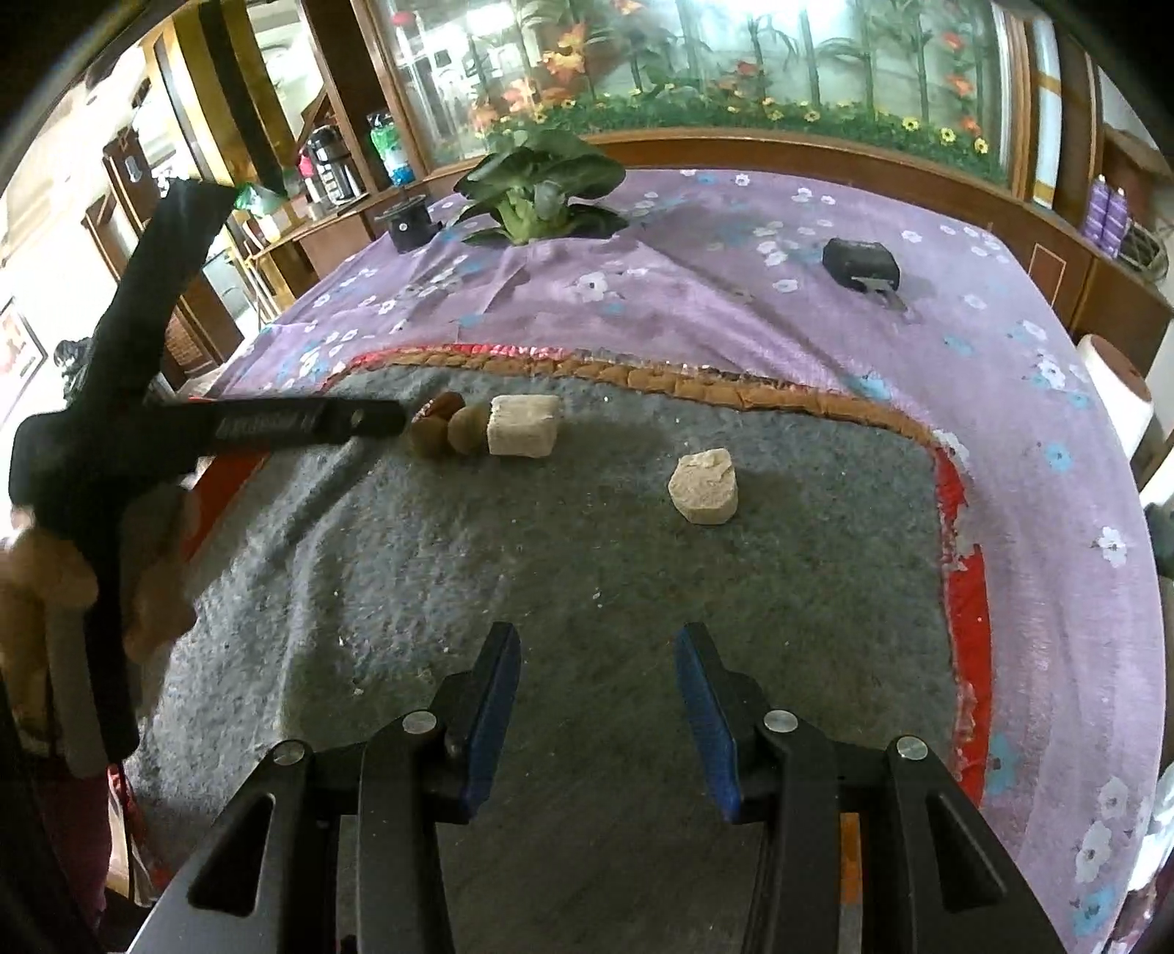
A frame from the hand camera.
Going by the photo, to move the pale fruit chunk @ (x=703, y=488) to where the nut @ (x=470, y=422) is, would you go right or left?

Left.

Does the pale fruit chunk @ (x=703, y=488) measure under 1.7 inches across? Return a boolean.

True

